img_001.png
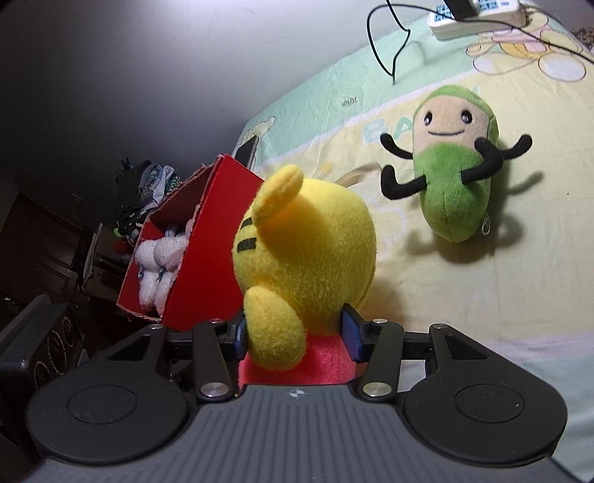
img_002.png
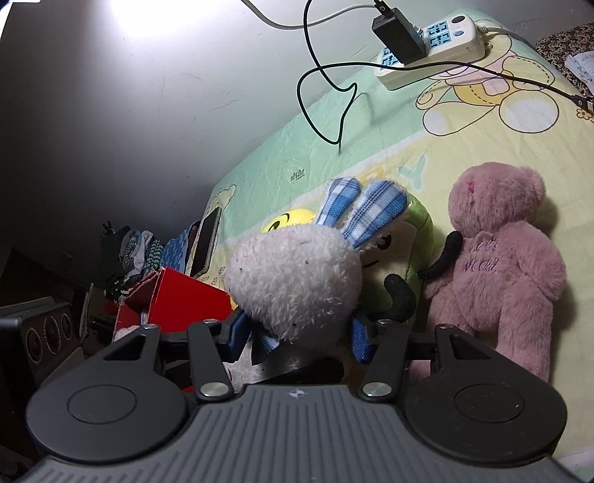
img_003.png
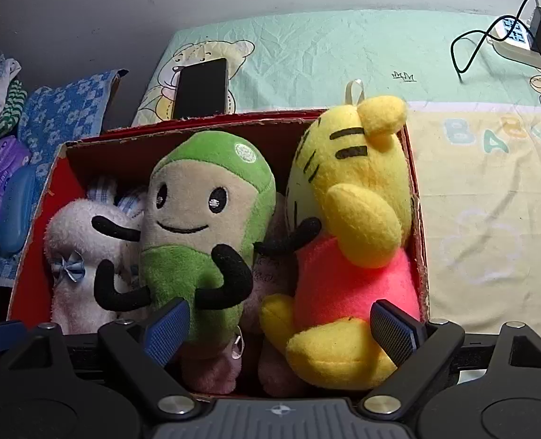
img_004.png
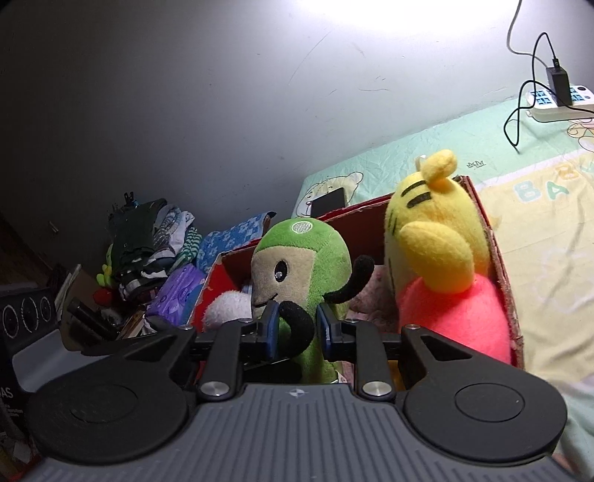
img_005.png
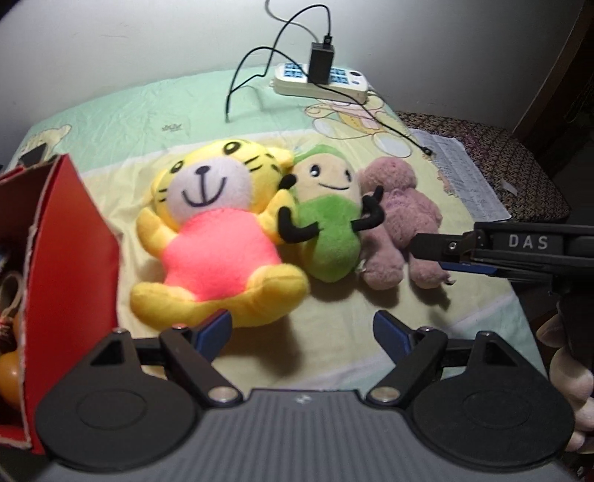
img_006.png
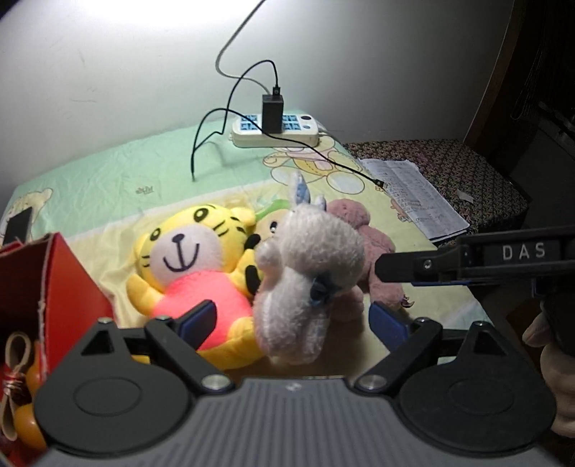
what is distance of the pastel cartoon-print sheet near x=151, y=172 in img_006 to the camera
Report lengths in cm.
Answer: The pastel cartoon-print sheet near x=151, y=172 in img_006 sits about 41.1 centimeters away.
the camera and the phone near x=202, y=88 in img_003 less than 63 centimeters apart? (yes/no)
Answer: yes
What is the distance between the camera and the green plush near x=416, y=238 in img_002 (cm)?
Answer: 16.9 centimeters from the camera.
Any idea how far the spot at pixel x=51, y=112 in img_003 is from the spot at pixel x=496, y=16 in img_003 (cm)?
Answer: roughly 87.3 centimeters
